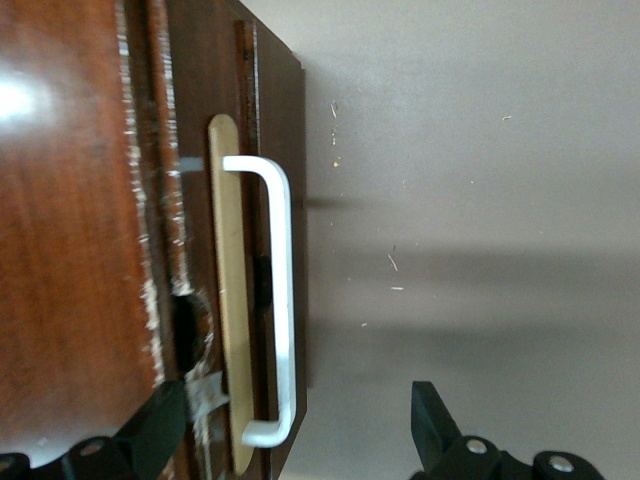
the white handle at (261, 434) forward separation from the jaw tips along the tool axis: 0.051 m
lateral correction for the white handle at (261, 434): left
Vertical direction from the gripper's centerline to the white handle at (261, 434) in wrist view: down
